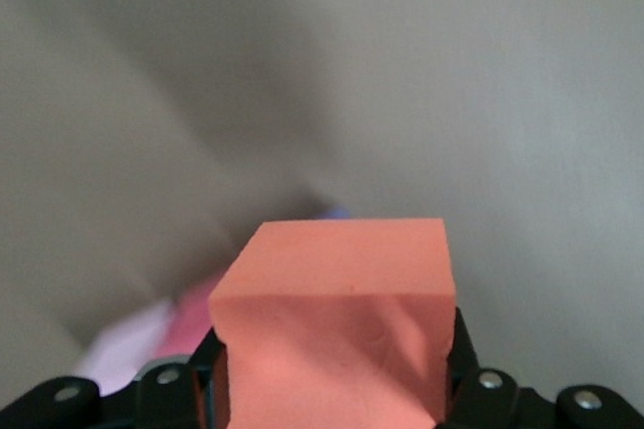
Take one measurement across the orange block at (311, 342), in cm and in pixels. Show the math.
Real size ≈ 5.8 cm
Opposite edges: (225, 342), (450, 342)
Size in the image = 450 - 225 = 225 px
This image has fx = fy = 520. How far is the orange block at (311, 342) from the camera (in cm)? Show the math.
Distance = focal length · real size / size in the image = 520 · 5.8 / 225 = 13.4 cm
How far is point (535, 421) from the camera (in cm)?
10.7
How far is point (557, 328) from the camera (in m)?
0.354
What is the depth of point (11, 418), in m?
0.097
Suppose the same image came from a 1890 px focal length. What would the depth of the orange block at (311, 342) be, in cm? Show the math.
Distance = focal length · real size / size in the image = 1890 · 5.8 / 225 = 48.7 cm
